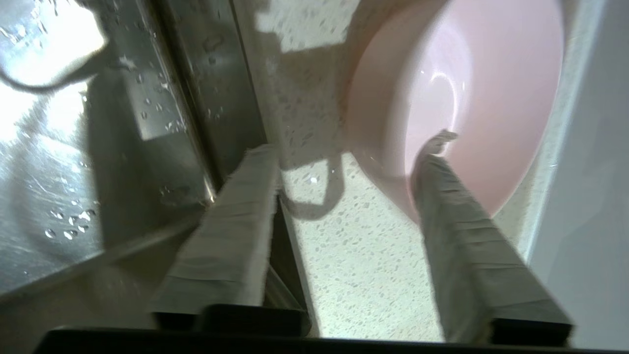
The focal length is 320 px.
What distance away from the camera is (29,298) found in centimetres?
31.8

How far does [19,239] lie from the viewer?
0.302m

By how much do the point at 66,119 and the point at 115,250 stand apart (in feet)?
0.475

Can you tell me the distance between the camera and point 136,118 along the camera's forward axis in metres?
0.310

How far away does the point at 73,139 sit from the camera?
0.291m

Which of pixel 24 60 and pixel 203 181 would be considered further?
pixel 203 181

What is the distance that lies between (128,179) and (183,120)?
0.274 feet

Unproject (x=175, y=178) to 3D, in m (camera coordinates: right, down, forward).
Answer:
(-0.155, 0.000, 0.347)

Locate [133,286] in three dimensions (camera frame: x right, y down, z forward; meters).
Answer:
(-0.203, 0.120, 0.349)

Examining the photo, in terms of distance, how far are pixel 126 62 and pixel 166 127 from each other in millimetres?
68

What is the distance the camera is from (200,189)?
362mm

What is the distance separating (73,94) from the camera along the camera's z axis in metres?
0.282

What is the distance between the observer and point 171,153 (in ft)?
1.099

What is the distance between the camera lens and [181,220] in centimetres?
36.3

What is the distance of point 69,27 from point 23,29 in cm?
3.1

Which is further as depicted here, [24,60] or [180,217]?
[180,217]
